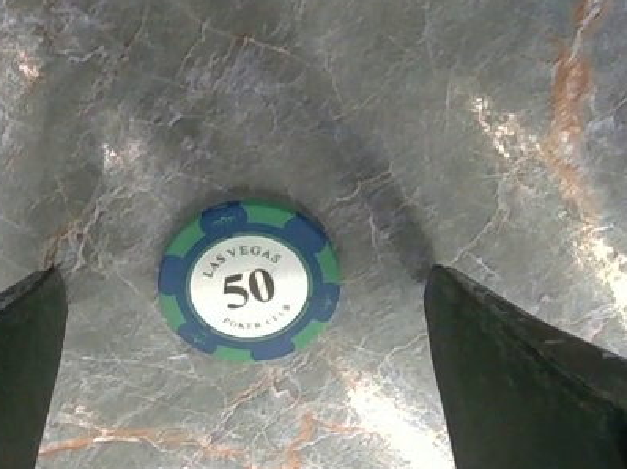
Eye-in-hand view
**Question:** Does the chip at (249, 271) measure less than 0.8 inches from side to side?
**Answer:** no

